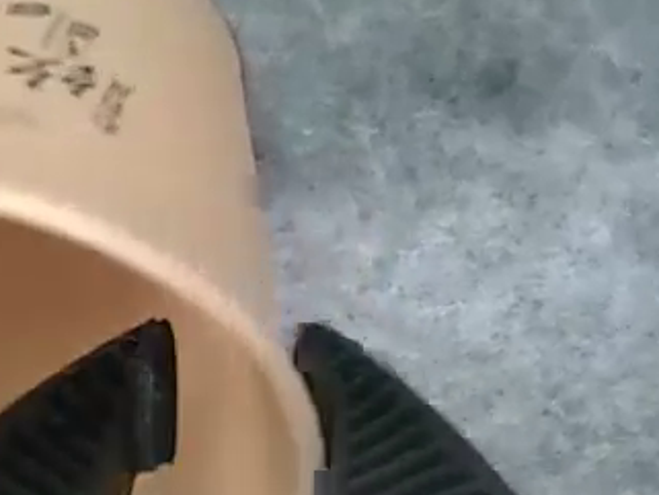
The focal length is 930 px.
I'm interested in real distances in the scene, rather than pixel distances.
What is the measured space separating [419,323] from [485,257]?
2.1 centimetres

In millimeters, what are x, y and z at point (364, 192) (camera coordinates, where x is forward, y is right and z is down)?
(183, 7, -11)

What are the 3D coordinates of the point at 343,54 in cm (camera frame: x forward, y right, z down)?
(16.5, 0.3, -3.4)

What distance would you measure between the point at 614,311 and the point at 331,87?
0.263 feet

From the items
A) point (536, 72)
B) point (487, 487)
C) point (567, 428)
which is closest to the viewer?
point (487, 487)

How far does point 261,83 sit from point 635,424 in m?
0.121

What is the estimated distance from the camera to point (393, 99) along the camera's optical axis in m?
0.171

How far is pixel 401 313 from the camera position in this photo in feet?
0.660

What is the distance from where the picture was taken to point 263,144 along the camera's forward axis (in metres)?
0.175

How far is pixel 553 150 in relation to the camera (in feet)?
0.591

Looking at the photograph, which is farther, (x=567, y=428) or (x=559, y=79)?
(x=567, y=428)

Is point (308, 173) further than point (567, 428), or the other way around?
point (567, 428)

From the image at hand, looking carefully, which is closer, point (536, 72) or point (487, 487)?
point (487, 487)

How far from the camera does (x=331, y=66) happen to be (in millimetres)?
167

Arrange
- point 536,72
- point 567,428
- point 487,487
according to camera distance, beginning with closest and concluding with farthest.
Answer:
point 487,487 → point 536,72 → point 567,428

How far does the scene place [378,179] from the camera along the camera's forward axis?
18.1 centimetres

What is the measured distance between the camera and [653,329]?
208mm

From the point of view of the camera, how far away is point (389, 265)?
0.193m

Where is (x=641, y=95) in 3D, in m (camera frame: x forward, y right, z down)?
(0.175, 0.056, -0.028)

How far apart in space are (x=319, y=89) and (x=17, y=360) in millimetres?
73

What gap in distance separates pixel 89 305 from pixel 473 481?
98 mm

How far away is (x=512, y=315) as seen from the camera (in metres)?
0.203

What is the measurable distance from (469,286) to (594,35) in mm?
57
